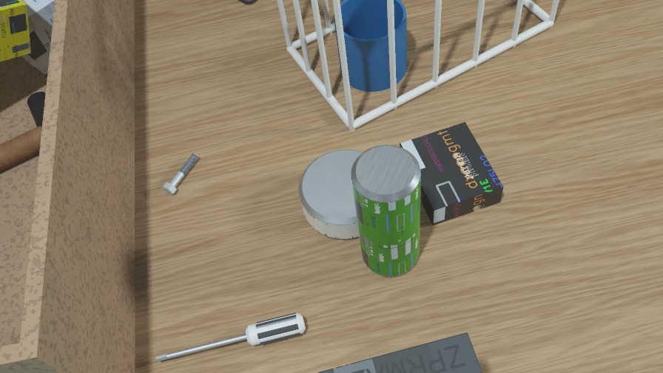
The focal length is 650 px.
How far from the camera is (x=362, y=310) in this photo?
22.55 inches

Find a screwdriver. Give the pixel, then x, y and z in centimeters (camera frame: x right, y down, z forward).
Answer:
(254, 334), at (-6.6, 12.6, 55.2)

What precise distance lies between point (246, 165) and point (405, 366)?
356mm

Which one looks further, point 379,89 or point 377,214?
point 379,89

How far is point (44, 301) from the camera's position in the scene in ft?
1.385

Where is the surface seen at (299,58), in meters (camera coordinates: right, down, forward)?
(-0.037, -0.145, 0.738)

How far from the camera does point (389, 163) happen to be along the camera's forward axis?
493 mm

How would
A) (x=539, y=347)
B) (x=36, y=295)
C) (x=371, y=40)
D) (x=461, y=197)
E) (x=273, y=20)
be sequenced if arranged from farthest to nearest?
(x=273, y=20), (x=371, y=40), (x=461, y=197), (x=539, y=347), (x=36, y=295)

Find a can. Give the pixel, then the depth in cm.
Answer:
(388, 208), 48.7 cm

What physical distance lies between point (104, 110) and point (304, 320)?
278mm

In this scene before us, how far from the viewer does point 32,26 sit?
726mm

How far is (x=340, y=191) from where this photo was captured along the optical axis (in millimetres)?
603

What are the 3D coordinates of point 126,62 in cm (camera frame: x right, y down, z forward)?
(-23.4, -14.1, 74.0)

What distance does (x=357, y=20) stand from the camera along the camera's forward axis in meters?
0.716

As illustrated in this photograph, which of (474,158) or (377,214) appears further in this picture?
(474,158)

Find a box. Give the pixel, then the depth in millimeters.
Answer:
(453, 173), 608 millimeters

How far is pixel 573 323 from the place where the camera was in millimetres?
547

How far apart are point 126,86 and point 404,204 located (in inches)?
15.21

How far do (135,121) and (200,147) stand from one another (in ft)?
0.297

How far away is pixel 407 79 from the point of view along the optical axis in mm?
717

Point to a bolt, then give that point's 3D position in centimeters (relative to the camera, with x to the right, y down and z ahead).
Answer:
(179, 175), at (-15.6, -1.1, 66.4)
